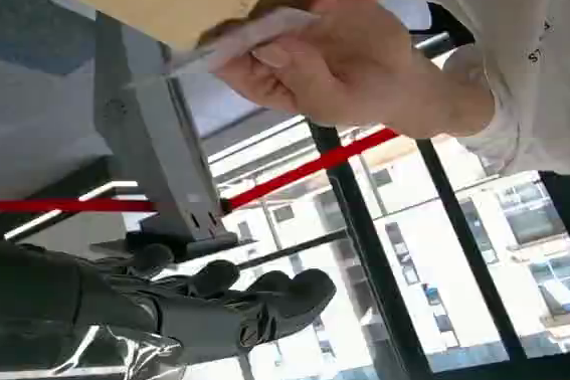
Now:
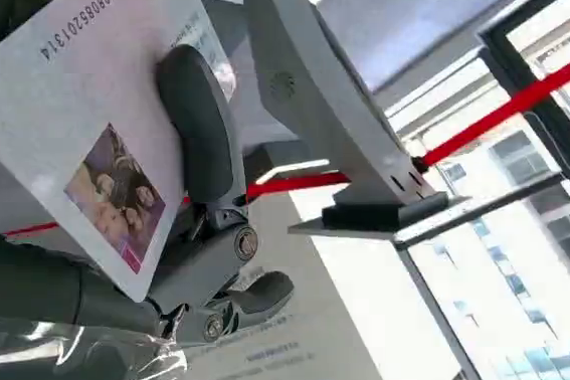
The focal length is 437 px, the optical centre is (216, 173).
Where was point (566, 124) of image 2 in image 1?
[356, 190]
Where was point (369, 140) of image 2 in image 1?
[179, 177]
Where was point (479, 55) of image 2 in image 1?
[304, 120]
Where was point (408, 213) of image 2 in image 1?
[196, 248]
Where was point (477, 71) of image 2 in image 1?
[300, 134]
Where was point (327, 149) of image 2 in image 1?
[143, 178]
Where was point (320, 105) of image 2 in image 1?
[143, 137]
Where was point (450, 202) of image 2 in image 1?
[239, 243]
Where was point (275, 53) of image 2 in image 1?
[114, 80]
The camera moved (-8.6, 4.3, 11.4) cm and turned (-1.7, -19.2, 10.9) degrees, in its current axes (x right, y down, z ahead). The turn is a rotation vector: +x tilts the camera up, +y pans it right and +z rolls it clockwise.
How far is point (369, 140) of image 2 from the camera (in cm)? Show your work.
Match in image 1: (179, 177)
Lens distortion: small
Without the rotation = (179, 177) rotated by (1.7, 19.2, -10.9) degrees = (327, 157)
Parallax in x = 327 - 369 = -42 px
Pixels from centre = 327 - 216 = 111 px
Depth = (focal length × move right - pixels from centre × move ahead) / parallax = (437 × (-8.6) - 111 × 11.4) / (-42) = (-3758.2 - 1265.4) / (-42) = -5023.6 / (-42) = 119.6 cm
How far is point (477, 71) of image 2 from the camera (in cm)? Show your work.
Match in image 1: (300, 134)
Lens distortion: small
Without the rotation = (300, 134) rotated by (1.7, 19.2, -10.9) degrees = (457, 82)
Parallax in x = 457 - 477 = -20 px
Pixels from centre = 457 - 216 = 241 px
Depth = (focal length × move right - pixels from centre × move ahead) / parallax = (437 × (-8.6) - 241 × 11.4) / (-20) = (-3758.2 - 2747.4) / (-20) = -6505.6 / (-20) = 325.3 cm
